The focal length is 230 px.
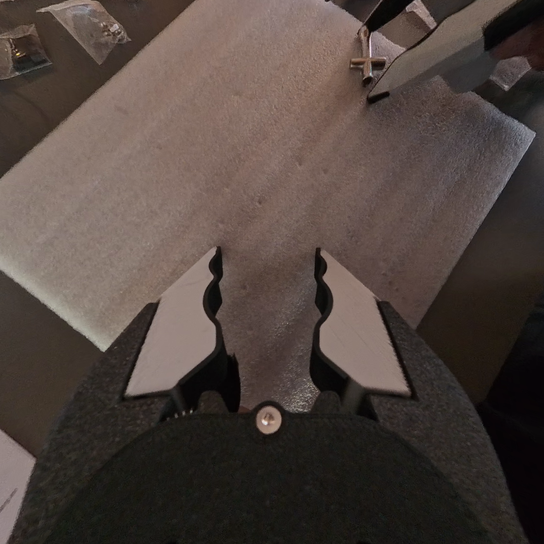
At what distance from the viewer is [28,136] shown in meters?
0.163

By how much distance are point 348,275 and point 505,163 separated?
179 mm

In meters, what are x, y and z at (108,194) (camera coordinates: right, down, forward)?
(-0.111, -0.053, 0.155)

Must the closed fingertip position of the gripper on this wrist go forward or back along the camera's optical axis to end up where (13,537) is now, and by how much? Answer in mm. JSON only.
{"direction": "back", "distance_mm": 112}

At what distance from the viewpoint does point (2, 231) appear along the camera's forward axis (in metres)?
0.149

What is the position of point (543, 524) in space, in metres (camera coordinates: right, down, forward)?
(0.147, 0.137, 0.124)

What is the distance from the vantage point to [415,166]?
0.555ft

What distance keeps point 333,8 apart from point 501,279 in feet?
0.830

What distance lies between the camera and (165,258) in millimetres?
150

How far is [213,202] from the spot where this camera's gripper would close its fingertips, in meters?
0.053

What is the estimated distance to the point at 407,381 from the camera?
0.064 meters

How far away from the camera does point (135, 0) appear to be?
186 mm

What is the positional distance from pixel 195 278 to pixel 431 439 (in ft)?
0.313

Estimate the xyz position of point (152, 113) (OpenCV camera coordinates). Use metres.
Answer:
(-0.087, -0.116, 0.167)

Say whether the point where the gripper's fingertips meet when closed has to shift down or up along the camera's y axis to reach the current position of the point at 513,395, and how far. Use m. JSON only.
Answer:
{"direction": "down", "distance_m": 0.093}

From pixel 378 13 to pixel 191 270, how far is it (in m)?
0.231

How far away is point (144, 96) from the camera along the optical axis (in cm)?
16.9

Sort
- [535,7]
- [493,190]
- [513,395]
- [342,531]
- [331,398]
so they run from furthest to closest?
1. [493,190]
2. [513,395]
3. [535,7]
4. [331,398]
5. [342,531]

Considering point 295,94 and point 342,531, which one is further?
point 295,94

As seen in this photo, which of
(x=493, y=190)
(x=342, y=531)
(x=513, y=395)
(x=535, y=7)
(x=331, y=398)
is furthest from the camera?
(x=493, y=190)

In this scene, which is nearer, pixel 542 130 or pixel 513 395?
pixel 513 395

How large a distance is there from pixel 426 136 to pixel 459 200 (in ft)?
0.182

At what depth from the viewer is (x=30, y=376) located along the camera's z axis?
13.8cm

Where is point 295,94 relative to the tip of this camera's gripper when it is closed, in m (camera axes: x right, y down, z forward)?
(0.018, -0.121, 0.022)

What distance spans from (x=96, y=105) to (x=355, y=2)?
9.04 inches

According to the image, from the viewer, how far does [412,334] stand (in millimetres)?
78
